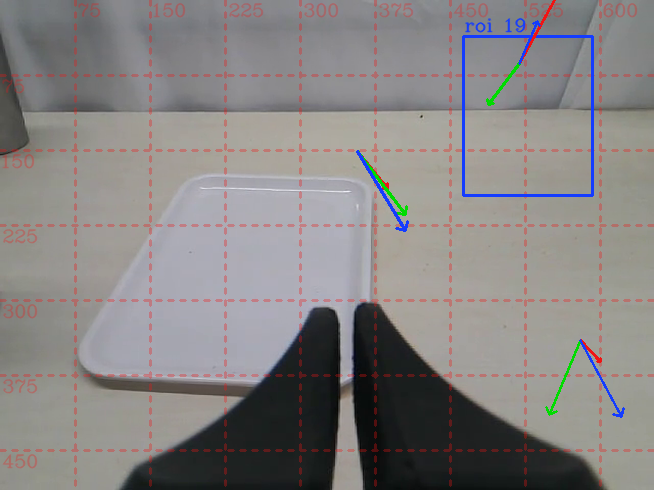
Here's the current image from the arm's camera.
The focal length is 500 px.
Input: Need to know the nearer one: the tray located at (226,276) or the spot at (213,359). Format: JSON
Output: {"result": "spot at (213,359)"}
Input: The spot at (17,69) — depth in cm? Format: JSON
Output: {"result_cm": 73.1}
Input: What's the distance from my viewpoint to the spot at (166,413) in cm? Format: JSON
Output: {"result_cm": 32.5}
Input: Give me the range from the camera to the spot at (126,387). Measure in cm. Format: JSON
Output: {"result_cm": 34.2}
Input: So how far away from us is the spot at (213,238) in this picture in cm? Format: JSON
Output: {"result_cm": 48.5}
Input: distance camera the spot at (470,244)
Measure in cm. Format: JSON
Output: {"result_cm": 47.5}
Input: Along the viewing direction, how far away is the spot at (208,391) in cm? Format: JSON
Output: {"result_cm": 33.9}
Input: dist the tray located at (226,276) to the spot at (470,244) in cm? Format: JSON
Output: {"result_cm": 22.7}
